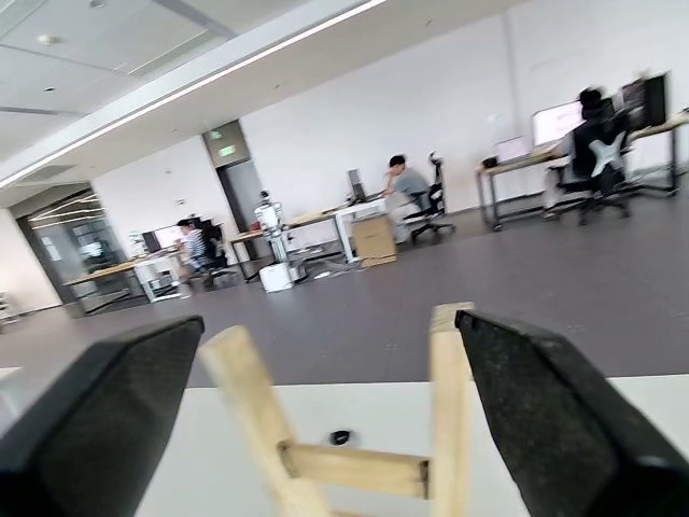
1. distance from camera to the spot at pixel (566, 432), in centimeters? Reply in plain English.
Measured from the camera, the spot at pixel (566, 432) is 6.0cm away.
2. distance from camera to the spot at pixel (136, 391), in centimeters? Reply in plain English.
Measured from the camera, the spot at pixel (136, 391) is 6.8cm away.
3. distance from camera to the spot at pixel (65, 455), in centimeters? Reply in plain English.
Measured from the camera, the spot at pixel (65, 455) is 5.2cm away.
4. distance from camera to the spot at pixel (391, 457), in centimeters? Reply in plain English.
Measured from the camera, the spot at pixel (391, 457) is 20.5cm away.
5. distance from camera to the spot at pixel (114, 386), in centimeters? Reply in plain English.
Measured from the camera, the spot at pixel (114, 386) is 6.2cm away.
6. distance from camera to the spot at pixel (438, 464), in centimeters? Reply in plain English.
Measured from the camera, the spot at pixel (438, 464) is 18.8cm away.
